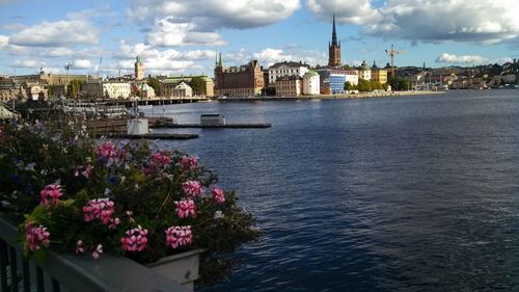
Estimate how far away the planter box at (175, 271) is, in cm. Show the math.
Endpoints: (146, 266), (199, 266)
Actual size ≈ 32.1 cm
Size in pixels = 199 − 146 = 53 px
Focal length ≈ 550 px
Distance = focal length × actual size / size in pixels = 550 × 32.1 / 53 = 333.1 cm
